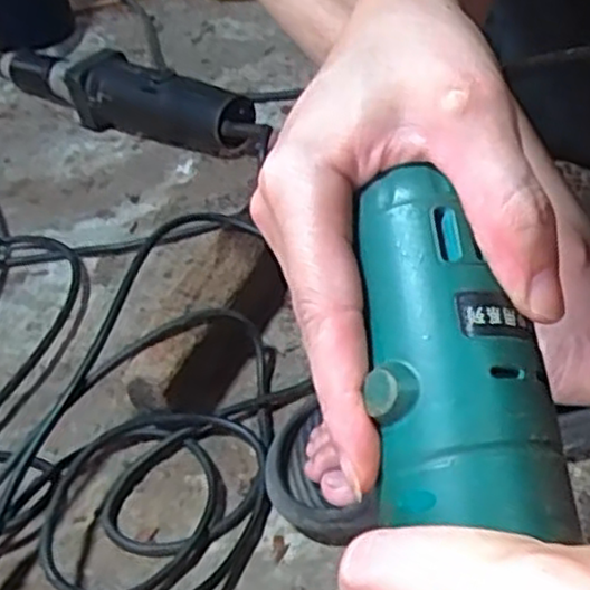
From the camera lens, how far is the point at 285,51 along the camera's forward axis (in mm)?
935

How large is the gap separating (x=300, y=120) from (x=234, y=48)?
774 mm

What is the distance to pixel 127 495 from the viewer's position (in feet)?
1.708

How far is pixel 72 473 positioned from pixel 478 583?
0.401 metres

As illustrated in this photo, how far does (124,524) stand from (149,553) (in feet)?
0.095

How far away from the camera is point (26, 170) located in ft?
2.752

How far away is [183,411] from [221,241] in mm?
132

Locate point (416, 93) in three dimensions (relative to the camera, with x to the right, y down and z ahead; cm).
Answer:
(3.4, -5.6, 23.0)

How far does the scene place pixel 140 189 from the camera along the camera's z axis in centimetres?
78.3

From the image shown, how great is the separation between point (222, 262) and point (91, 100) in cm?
33.7

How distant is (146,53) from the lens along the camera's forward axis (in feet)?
3.255

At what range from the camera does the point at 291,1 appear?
1.601 ft

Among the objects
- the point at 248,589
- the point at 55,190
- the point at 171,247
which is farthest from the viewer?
the point at 55,190

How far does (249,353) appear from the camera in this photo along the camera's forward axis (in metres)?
0.584

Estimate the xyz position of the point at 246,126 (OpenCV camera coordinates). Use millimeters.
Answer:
(-44, -155, 780)

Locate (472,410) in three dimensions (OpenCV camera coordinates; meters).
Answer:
(0.045, 0.029, 0.208)

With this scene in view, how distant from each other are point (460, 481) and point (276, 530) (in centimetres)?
30.8

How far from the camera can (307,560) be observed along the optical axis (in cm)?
47.2

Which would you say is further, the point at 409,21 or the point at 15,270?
the point at 15,270

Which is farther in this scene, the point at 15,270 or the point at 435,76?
the point at 15,270

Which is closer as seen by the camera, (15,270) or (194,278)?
(194,278)

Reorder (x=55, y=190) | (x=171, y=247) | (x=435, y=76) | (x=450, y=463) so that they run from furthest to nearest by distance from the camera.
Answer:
(x=55, y=190), (x=171, y=247), (x=435, y=76), (x=450, y=463)

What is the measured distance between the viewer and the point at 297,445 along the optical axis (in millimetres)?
505
